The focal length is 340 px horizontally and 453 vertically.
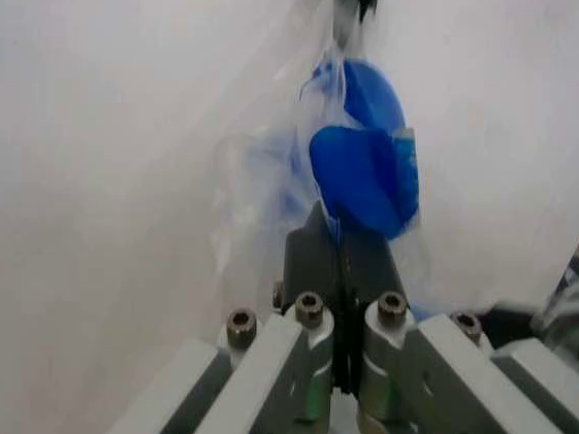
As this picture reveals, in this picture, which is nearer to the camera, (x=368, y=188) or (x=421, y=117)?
(x=368, y=188)

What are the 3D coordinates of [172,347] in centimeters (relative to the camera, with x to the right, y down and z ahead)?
(-14.3, 12.1, 41.3)

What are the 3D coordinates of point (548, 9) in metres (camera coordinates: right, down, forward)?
(0.301, -0.181, 0.377)

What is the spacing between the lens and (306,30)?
31.7 centimetres

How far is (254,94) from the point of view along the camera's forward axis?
327 mm

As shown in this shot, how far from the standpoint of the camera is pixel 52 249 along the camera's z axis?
0.333 metres

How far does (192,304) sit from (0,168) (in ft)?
0.665

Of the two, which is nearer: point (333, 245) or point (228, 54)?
point (333, 245)

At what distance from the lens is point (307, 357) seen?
84 millimetres

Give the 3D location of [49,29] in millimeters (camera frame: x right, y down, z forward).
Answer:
(-190, -111, 269)

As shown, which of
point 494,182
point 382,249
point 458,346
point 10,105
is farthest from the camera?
point 494,182

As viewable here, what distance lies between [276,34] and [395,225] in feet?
0.760

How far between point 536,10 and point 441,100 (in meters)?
0.131

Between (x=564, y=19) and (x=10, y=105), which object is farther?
(x=564, y=19)

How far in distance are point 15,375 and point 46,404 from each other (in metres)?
0.045

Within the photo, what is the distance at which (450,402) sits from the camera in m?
0.067

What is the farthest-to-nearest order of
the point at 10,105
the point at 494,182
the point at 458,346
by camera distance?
the point at 494,182
the point at 10,105
the point at 458,346

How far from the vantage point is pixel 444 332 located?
0.241 feet

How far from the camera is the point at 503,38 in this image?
1.233 ft

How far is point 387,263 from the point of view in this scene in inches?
4.22

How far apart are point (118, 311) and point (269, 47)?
0.271m

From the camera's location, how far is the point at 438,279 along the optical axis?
0.496 m
